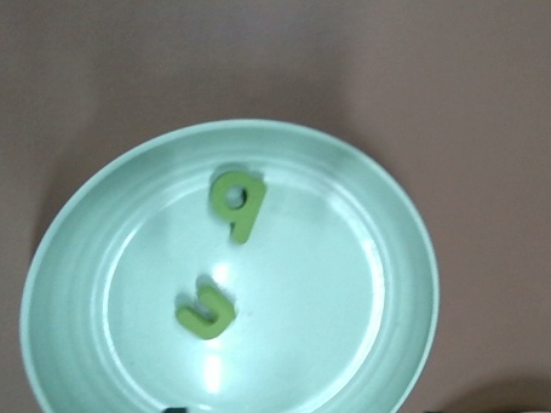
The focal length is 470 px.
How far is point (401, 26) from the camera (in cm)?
23.0
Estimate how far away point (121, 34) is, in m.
0.195
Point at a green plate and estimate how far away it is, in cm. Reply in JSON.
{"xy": [239, 273], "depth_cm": 23.9}
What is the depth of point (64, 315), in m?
0.209
